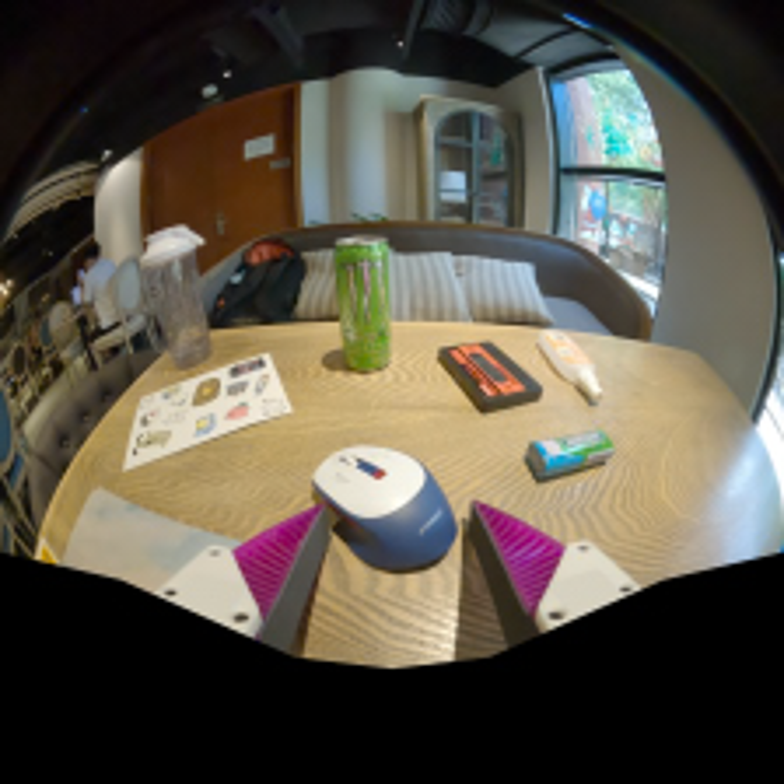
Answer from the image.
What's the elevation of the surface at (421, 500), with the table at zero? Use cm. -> 4.1 cm
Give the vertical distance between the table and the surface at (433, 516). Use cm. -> 3.6 cm
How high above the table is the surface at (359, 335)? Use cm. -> 4.8 cm
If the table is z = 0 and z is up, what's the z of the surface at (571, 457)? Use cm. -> 1.8 cm
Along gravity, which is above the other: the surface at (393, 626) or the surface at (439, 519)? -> the surface at (439, 519)
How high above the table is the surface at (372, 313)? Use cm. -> 7.4 cm
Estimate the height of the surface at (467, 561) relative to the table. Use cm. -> 0.0 cm
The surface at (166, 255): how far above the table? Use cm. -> 17.7 cm
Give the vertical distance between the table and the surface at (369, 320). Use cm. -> 6.7 cm
